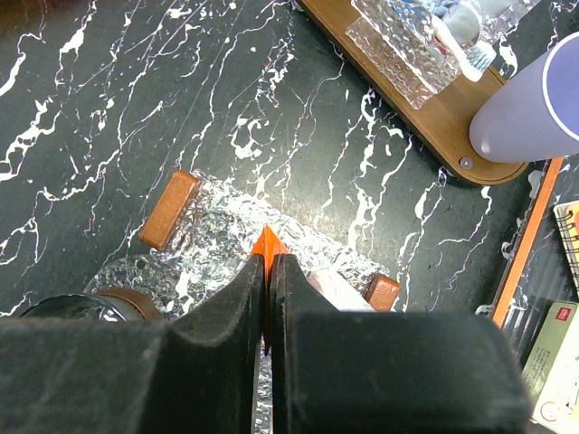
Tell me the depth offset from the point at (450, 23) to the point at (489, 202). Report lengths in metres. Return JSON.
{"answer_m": 0.106}
